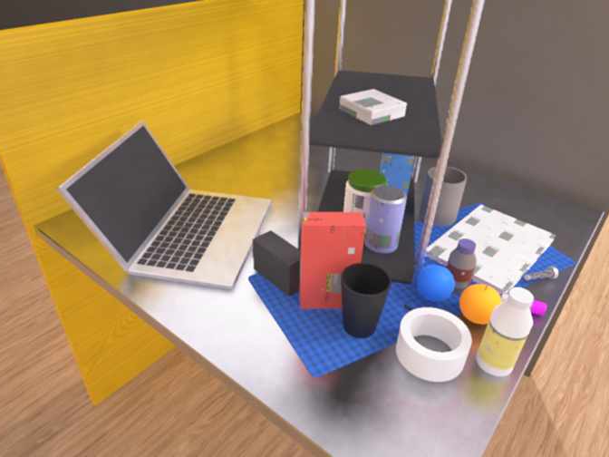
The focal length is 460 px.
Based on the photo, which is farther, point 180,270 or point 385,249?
point 385,249

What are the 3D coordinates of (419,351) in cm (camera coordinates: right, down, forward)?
(16.3, 17.5, 66.0)

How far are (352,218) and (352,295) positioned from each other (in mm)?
116

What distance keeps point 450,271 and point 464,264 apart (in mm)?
31

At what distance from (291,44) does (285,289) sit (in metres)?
0.875

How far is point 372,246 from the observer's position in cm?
90.6

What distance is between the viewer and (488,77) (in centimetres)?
114.0

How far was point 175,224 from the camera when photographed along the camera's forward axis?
963 mm

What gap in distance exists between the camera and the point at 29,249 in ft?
6.187

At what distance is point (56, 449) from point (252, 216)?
83.9 cm

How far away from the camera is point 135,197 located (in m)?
0.912

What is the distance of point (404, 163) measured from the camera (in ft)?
3.093

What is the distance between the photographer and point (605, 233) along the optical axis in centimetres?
212.4

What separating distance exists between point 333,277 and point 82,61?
66.3cm

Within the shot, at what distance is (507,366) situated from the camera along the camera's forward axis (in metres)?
0.677

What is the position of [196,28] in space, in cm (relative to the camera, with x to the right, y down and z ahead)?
(-25.9, -47.7, 109.9)

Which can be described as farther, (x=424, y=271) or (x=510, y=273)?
(x=510, y=273)

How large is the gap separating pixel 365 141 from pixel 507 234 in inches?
16.84

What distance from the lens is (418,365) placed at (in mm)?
671

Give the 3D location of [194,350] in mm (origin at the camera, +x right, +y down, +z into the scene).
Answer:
(-170, 188, 710)
